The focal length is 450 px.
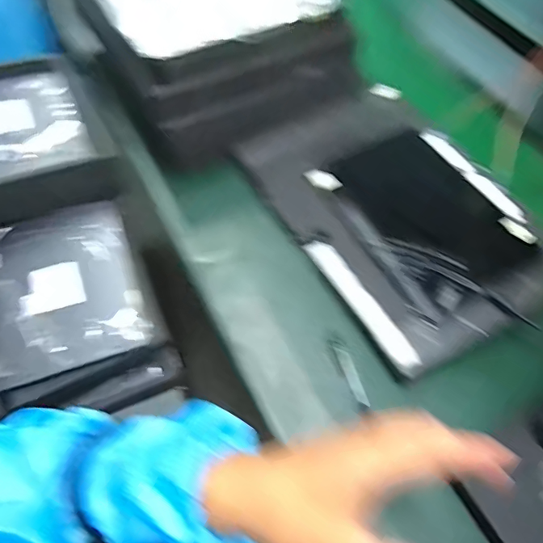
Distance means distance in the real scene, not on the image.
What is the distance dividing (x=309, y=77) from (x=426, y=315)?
0.348m

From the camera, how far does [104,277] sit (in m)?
0.600

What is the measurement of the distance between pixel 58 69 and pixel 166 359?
551mm

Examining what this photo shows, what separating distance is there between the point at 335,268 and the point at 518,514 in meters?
0.305

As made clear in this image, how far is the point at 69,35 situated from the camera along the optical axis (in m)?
0.809

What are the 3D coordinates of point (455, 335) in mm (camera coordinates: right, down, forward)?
(186, 66, 444)

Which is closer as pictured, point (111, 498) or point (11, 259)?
point (111, 498)

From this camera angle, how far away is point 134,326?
55.2 centimetres

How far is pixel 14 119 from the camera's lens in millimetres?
718

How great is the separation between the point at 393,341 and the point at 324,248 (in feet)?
0.450

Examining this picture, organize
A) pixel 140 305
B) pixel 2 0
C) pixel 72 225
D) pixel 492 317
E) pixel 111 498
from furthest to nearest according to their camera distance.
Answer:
pixel 2 0 > pixel 72 225 > pixel 140 305 > pixel 492 317 > pixel 111 498

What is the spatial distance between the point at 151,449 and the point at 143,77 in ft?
1.360

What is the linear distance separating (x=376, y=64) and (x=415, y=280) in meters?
0.430

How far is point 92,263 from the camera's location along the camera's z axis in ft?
2.018

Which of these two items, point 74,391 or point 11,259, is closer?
point 74,391

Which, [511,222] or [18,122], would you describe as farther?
[18,122]

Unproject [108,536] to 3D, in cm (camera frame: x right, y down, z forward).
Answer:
(-10.8, 17.6, 28.8)

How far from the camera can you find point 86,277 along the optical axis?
0.605 metres

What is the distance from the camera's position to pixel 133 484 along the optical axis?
27.6 cm

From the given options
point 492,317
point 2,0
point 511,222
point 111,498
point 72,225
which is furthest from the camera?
point 2,0

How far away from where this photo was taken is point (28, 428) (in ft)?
1.103

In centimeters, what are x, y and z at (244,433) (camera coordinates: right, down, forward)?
(-2.0, 12.1, 32.6)

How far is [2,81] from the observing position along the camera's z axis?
2.528ft
